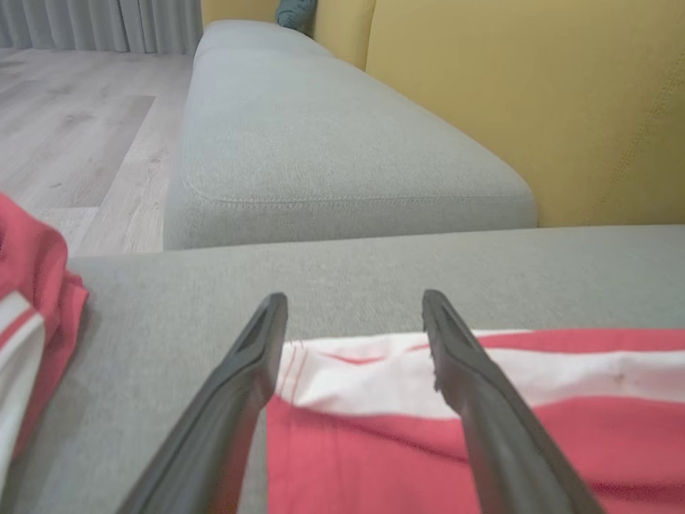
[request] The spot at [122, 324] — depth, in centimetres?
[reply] 19.7 centimetres
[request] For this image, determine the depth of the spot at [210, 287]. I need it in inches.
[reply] 9.1 inches
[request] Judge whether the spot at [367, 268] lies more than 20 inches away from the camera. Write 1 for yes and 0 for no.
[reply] 0
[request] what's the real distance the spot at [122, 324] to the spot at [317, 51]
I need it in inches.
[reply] 58.6 inches
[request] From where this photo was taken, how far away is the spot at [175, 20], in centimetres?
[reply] 289.7 centimetres
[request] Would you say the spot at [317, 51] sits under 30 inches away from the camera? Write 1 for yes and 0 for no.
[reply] 0
